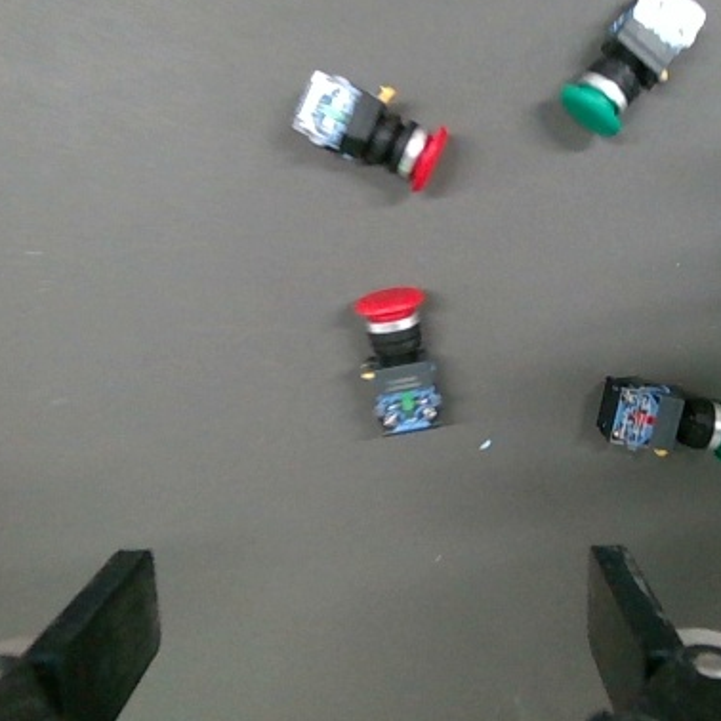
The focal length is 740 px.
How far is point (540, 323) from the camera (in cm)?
43.7
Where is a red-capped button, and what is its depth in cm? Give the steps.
Pixel: (380, 308)
Edges: (357, 310), (421, 300)
Span in pixels = √((421 − 357)² + (310 − 300)²) = 65 px
True span ≈ 3.6 cm
Depth = focal length × true span / span in pixels = 740 × 3.6 / 65 = 41.0 cm
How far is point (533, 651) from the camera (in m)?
0.477
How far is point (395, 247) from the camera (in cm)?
42.5
